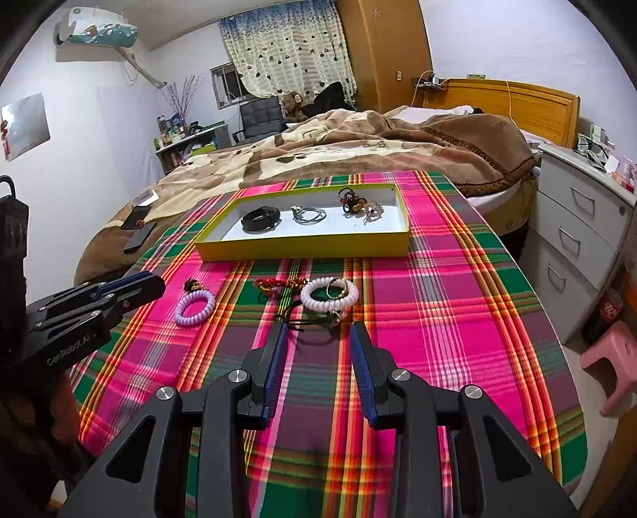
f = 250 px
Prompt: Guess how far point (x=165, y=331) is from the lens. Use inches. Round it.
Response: 9 in

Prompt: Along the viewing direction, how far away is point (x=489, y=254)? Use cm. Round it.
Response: 24 cm

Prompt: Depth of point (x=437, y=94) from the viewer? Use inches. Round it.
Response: 56 in

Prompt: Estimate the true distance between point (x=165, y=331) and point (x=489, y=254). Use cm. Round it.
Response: 39 cm

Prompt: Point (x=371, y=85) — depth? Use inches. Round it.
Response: 66 in

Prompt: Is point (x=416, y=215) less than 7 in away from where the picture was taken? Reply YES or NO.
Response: NO

